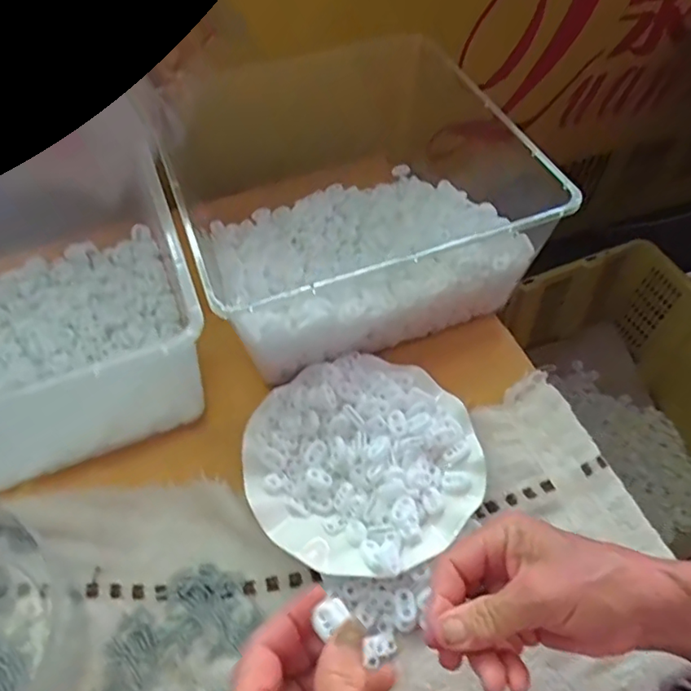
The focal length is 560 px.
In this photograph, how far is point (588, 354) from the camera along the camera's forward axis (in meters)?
1.050

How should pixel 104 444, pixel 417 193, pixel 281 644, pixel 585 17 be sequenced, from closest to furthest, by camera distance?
pixel 281 644 < pixel 104 444 < pixel 417 193 < pixel 585 17

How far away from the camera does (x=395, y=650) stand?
0.383 m

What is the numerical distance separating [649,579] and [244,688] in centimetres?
21.3

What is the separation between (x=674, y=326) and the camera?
3.068 ft

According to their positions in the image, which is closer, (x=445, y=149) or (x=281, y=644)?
(x=281, y=644)

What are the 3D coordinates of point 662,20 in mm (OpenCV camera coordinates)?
(468, -479, 825)

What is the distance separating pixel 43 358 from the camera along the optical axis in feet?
1.592

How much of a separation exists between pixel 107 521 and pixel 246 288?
0.716ft

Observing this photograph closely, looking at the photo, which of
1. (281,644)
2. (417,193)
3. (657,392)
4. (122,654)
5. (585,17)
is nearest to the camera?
(281,644)

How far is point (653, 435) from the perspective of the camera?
3.231 feet

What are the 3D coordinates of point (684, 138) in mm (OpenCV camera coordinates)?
(653, -399, 1078)

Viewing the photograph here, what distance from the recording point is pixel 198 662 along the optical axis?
0.389 meters

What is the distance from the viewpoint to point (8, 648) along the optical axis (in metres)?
0.386

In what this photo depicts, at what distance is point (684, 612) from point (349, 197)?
49.7cm

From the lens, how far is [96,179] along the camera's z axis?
61.8 cm

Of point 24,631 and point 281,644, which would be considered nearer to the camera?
point 281,644

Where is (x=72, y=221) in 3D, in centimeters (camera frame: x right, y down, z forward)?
(-30.8, -14.0, 63.0)

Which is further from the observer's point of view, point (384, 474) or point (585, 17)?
point (585, 17)

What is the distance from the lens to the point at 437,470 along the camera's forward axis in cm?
44.4

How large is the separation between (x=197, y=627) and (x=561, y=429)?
0.328 metres

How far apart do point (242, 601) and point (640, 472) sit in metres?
0.797

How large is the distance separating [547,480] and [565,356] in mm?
654
